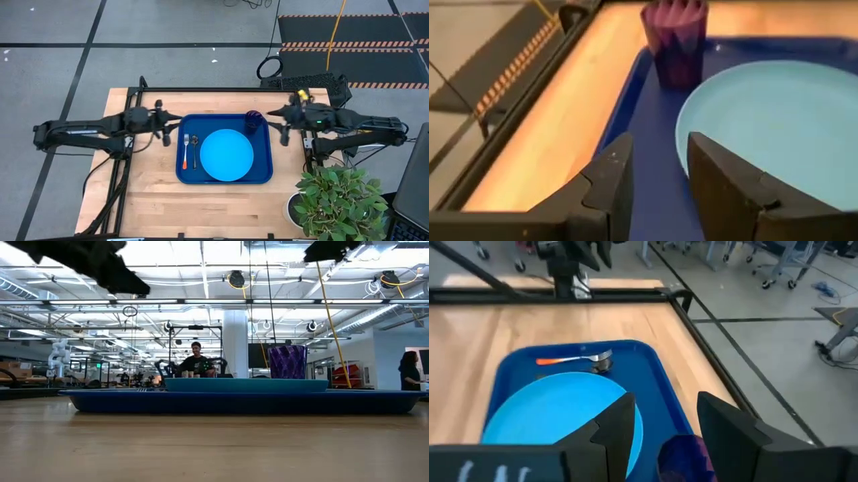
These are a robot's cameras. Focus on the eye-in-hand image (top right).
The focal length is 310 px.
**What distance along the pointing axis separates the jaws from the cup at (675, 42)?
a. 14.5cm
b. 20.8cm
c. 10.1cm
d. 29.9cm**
d

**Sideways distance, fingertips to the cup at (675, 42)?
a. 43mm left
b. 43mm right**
b

